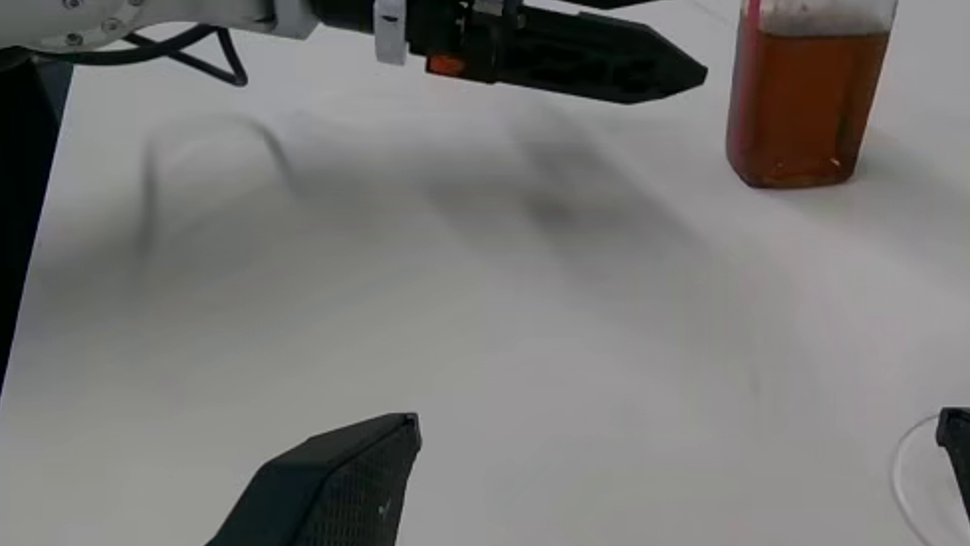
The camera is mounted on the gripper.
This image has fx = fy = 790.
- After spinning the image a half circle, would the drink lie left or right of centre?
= left
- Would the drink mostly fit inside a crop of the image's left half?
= no
